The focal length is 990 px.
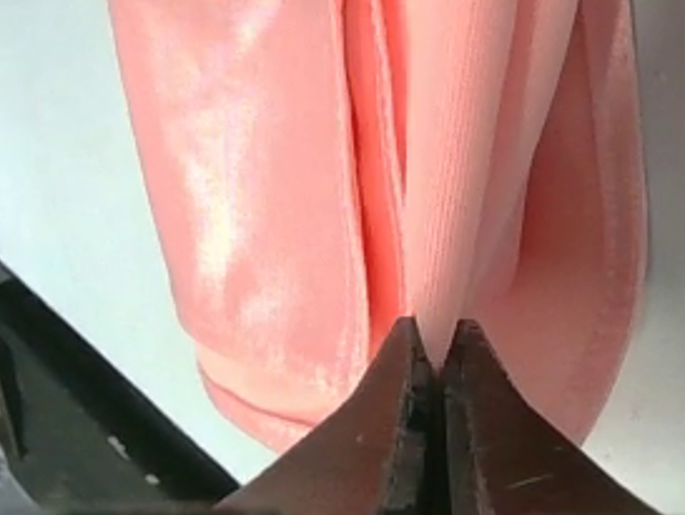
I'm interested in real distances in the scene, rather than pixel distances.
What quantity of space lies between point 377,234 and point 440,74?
0.055 metres

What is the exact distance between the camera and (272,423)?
0.227 meters

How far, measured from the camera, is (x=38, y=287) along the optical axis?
1.371ft

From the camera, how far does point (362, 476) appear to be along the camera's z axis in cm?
8.7

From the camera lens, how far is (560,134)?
0.147 metres

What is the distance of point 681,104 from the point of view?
13.5cm

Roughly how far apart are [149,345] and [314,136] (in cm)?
17.2

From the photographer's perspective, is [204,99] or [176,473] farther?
[176,473]

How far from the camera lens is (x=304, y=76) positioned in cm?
18.2

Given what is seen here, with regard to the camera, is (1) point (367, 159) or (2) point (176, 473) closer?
(1) point (367, 159)

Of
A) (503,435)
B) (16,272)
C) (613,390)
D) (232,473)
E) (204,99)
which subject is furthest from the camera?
(16,272)

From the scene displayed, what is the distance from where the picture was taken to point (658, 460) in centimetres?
16.5

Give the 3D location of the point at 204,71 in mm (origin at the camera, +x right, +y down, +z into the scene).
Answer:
(-28, -38, 203)

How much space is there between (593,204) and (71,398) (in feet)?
1.037

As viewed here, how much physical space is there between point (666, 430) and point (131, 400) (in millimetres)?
262

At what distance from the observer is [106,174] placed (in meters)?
0.317

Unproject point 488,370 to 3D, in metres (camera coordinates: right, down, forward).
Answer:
(0.017, 0.013, 0.117)

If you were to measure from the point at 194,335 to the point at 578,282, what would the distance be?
111 millimetres

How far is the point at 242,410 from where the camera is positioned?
235 millimetres

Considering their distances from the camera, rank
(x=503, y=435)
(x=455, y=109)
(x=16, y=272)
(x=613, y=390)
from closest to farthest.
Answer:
(x=503, y=435), (x=455, y=109), (x=613, y=390), (x=16, y=272)

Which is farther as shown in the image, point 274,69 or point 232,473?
point 232,473

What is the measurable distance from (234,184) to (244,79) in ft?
0.080

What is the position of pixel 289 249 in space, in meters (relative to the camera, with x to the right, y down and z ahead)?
(-0.010, -0.002, 0.202)
